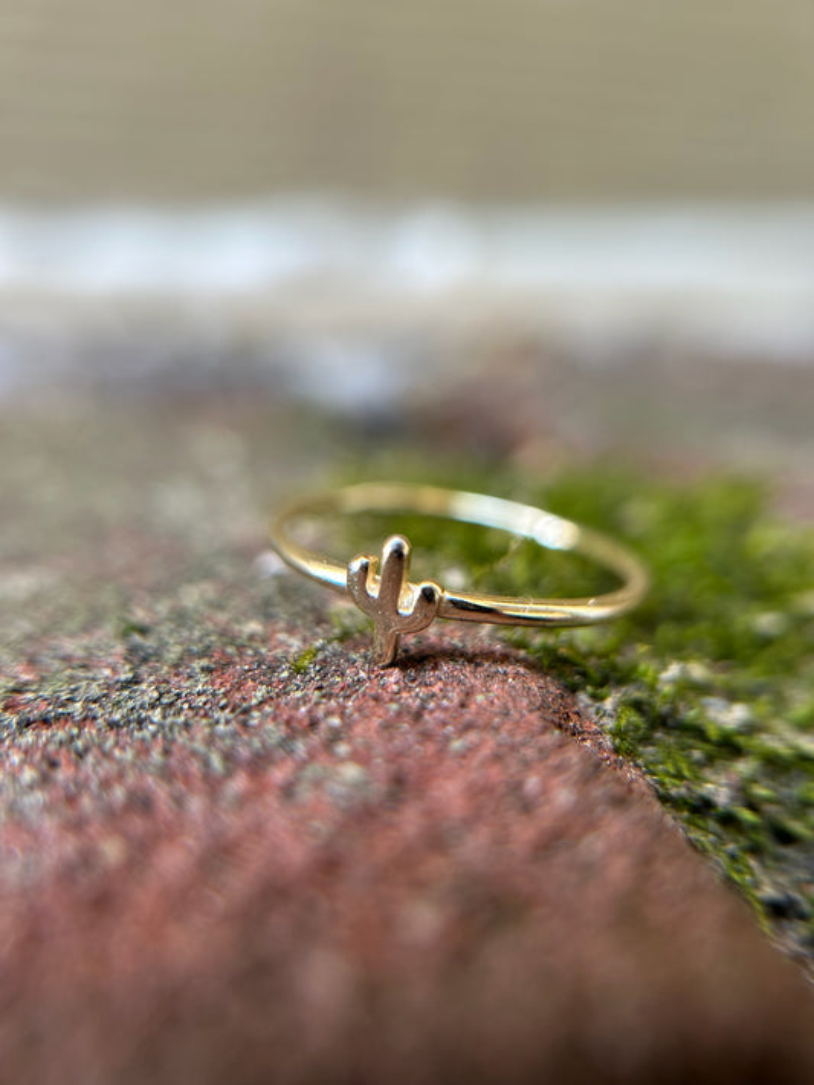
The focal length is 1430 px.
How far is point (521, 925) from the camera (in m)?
0.050
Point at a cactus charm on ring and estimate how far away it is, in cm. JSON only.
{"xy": [391, 597], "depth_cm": 6.6}
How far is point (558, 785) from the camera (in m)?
0.056
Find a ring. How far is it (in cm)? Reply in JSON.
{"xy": [436, 598], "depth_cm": 6.6}
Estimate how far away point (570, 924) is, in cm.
5.1
